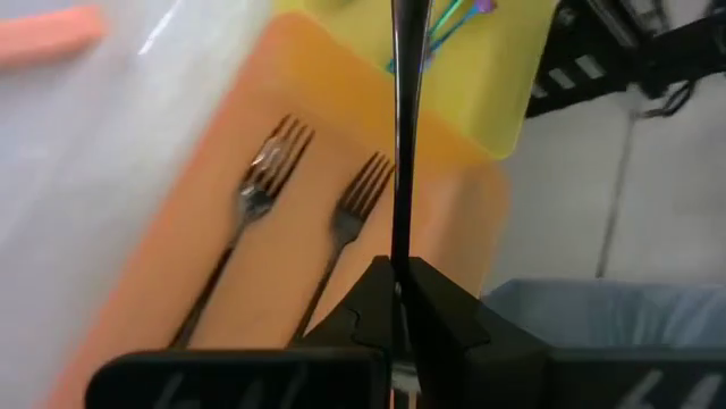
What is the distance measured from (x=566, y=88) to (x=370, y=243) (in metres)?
0.450

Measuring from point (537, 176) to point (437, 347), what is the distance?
1.699m

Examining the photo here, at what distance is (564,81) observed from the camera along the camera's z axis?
0.531 m

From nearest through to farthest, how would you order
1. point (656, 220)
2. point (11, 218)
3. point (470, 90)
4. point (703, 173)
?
1. point (11, 218)
2. point (470, 90)
3. point (656, 220)
4. point (703, 173)

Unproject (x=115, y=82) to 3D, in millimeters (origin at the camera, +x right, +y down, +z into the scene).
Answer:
(-136, -68, 197)

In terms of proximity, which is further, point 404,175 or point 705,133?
point 705,133

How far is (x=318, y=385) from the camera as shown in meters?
0.036

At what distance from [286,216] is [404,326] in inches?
6.19

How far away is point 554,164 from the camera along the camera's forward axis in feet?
5.472

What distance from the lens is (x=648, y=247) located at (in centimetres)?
202.2

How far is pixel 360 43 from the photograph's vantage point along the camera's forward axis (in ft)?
0.894

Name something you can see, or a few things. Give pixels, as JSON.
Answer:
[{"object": "black fork", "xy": [399, 135]}]

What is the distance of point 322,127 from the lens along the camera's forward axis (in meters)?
0.255

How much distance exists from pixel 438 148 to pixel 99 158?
218 mm

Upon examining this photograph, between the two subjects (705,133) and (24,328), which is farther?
(705,133)

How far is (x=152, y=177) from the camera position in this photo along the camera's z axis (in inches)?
7.99

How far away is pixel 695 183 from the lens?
2240 mm

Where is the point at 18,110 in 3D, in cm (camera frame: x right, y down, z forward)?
(-16.9, -4.7, 17.7)
